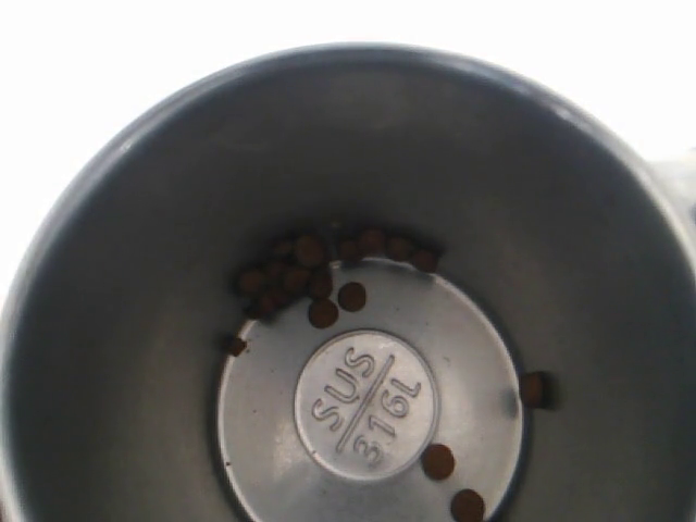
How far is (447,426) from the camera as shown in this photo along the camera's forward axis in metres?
0.07

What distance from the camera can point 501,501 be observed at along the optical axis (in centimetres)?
5.2

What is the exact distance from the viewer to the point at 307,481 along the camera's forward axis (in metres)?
0.06

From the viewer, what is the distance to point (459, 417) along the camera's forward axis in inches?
3.04

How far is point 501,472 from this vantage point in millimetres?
60

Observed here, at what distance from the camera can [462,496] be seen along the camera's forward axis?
5.4 cm
